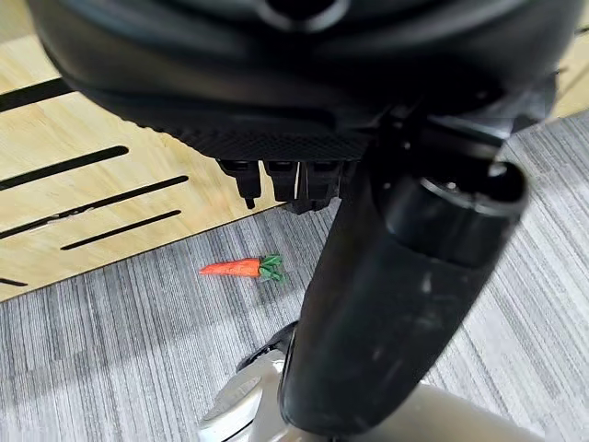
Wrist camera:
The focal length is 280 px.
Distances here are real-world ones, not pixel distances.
Operator: Point <500, 351> from point <78, 166>, distance?
Robot: 33.9 inches
Operator: Find the distance between point <124, 305> and the camera.
Robot: 26.7 inches
Operator: Point <249, 240> — depth?
Robot: 28.6 inches
Operator: How far back from the lens is point <49, 290>?
Robot: 26.8 inches
